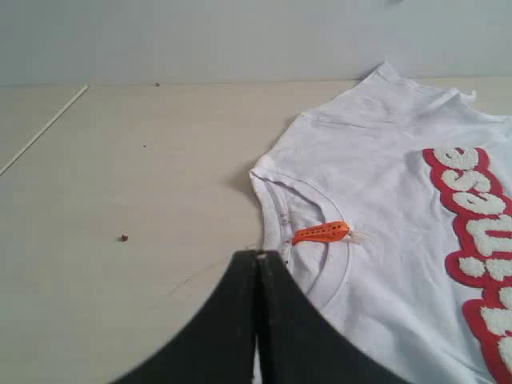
<question>From where this photo was taken, how far away is the small brown crumb seen at [124, 237]? (in millimeters) Digits only.</question>
<answer>386</answer>
<question>hmm, the small brown crumb seen at [124, 237]... left of my hand or right?</question>
<answer>left</answer>
